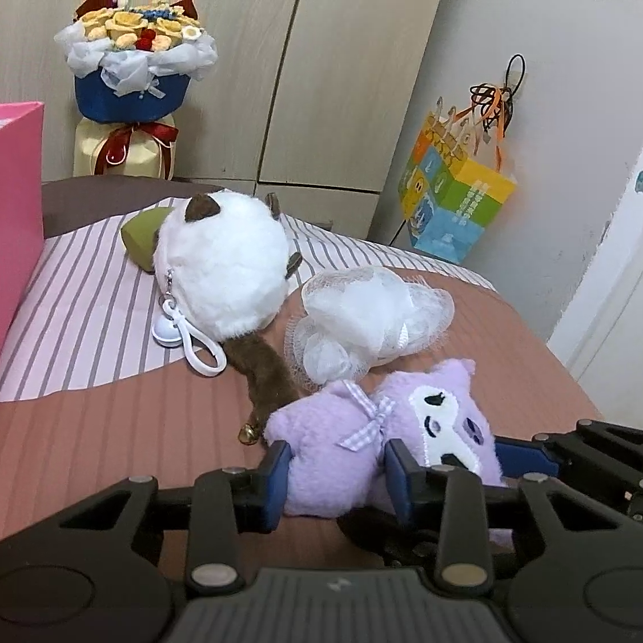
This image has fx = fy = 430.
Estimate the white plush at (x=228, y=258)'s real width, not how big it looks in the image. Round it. Something like 7 cm.
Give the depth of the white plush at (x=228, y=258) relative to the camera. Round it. Roughly 20 cm.
